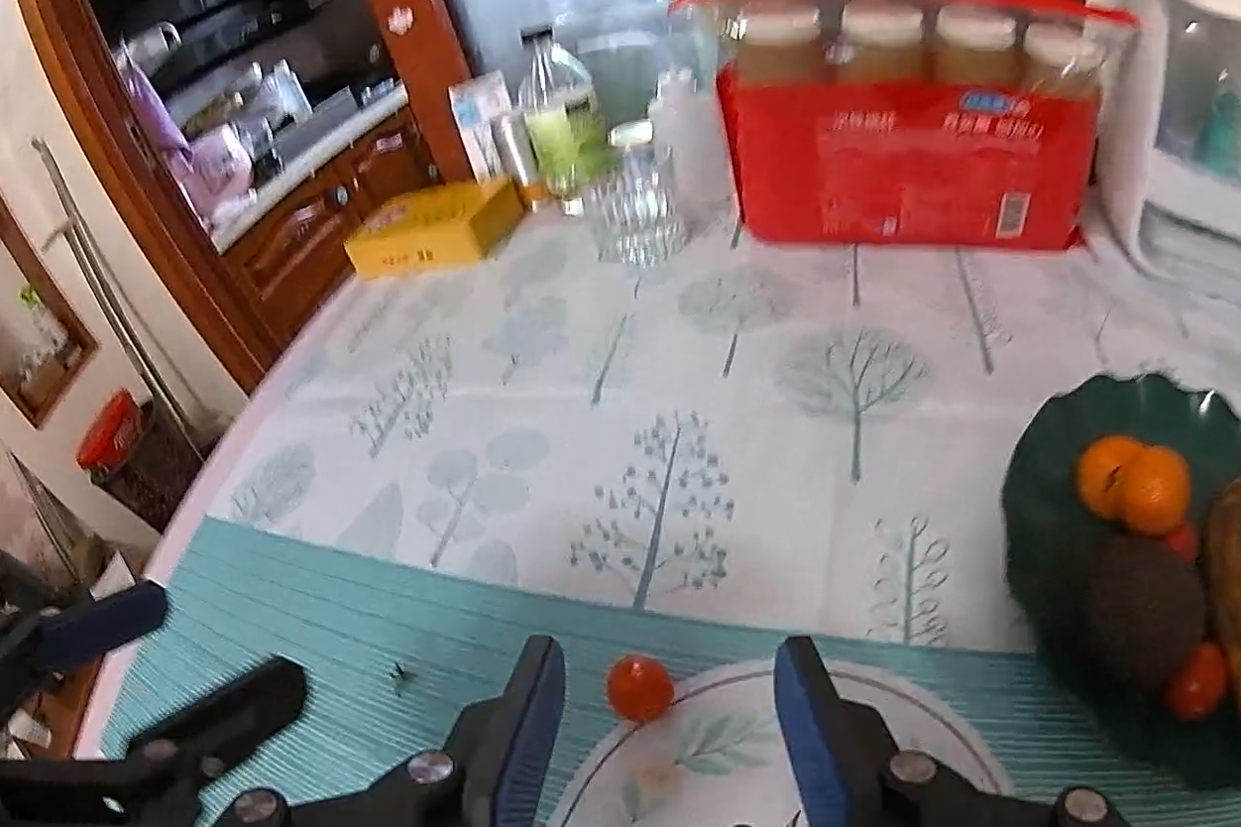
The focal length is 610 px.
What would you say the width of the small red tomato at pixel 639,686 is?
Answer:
1.2 inches
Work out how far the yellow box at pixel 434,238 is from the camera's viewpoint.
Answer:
20.8 inches
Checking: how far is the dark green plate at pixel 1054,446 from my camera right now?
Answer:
10.6 inches
